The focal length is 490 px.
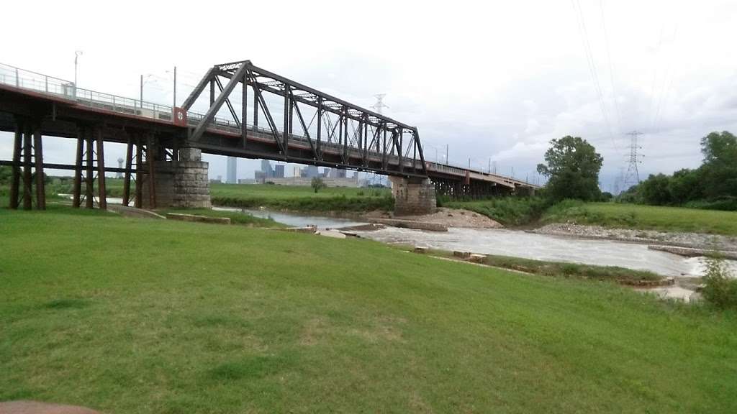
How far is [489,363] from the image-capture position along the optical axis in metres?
7.90

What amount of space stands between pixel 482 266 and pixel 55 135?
33.9m

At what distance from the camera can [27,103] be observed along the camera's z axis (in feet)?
91.8

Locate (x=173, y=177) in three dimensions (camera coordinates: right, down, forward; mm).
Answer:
(-15290, -2346, 38312)

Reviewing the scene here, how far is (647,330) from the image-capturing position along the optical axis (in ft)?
42.0

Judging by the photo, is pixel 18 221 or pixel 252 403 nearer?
pixel 252 403

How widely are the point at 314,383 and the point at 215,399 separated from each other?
126 centimetres

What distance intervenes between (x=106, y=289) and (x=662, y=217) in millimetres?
69835

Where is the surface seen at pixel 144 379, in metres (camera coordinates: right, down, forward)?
(-2.56, 1.98, 5.57)

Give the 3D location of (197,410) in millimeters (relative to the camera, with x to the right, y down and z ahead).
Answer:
(-1796, 2136, 5125)

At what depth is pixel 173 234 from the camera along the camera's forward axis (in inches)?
654

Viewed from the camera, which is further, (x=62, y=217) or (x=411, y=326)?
(x=62, y=217)

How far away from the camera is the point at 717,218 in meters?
59.5

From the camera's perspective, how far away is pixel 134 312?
775 cm

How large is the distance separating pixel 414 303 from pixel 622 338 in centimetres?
497

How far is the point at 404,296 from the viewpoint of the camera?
11625mm

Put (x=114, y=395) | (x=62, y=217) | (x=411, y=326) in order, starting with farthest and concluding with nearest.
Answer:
(x=62, y=217), (x=411, y=326), (x=114, y=395)

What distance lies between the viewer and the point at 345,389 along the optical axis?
6121 mm

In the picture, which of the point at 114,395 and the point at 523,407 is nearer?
the point at 114,395

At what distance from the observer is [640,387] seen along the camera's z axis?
8.20 m

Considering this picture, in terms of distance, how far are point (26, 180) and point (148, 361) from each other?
2907 cm

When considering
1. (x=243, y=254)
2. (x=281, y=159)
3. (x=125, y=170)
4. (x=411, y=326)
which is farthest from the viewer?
(x=281, y=159)

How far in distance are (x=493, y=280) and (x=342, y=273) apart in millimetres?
6986
